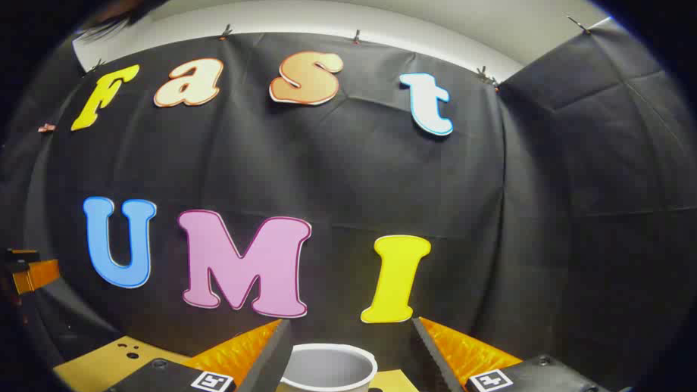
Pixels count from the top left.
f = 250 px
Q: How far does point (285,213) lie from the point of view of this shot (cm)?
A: Roughly 59.0 centimeters.
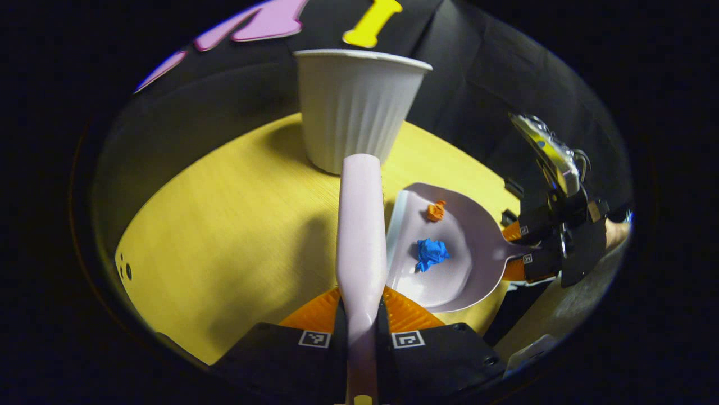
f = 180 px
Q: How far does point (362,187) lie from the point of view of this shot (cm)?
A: Roughly 14.1 centimeters.
